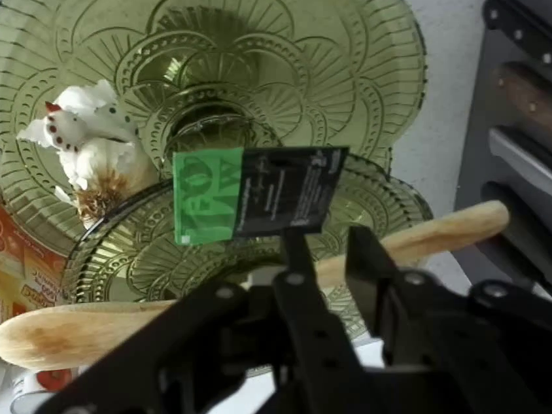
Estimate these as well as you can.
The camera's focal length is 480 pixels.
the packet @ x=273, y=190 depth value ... 22.2 cm
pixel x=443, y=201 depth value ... 62.6 cm
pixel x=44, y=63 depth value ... 27.8 cm
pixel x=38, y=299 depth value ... 46.0 cm
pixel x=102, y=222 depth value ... 21.5 cm
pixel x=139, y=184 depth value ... 27.4 cm
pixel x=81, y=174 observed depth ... 25.9 cm
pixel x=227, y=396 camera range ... 10.1 cm
